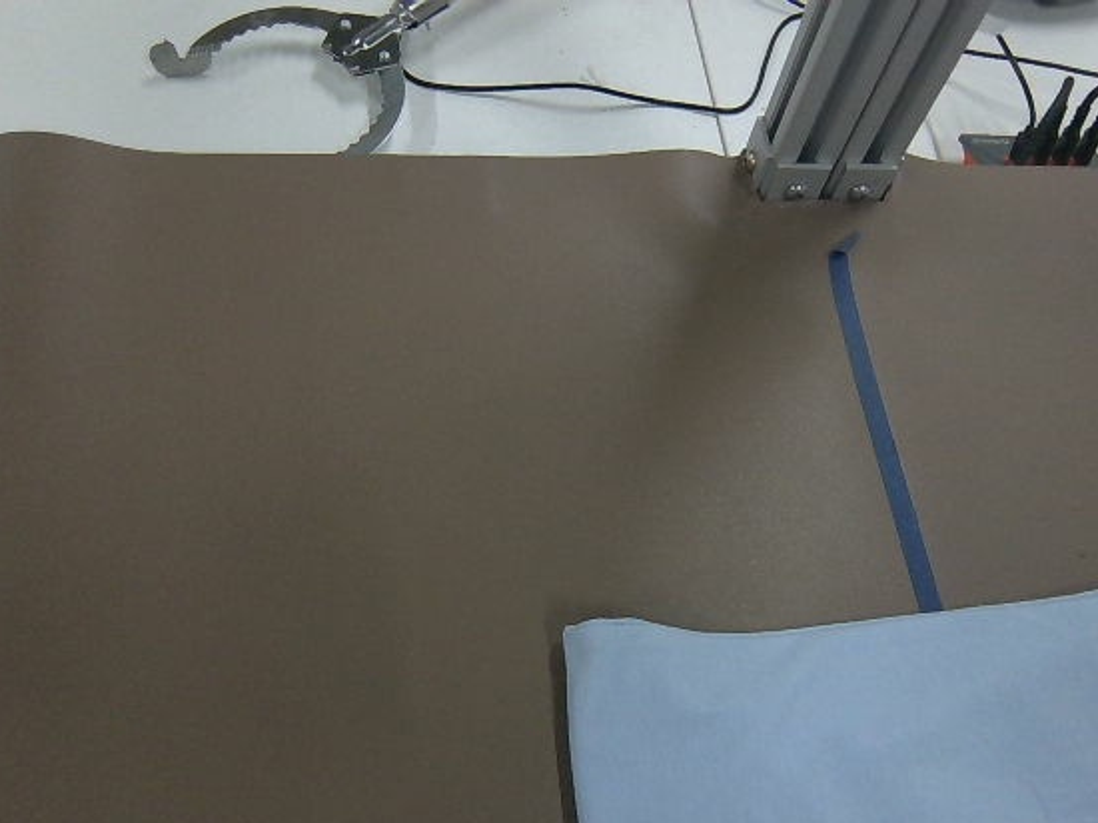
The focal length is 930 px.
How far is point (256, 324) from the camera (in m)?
0.380
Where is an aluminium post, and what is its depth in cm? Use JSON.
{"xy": [849, 98], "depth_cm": 39.4}
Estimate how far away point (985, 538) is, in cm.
38.3
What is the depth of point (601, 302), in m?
0.408
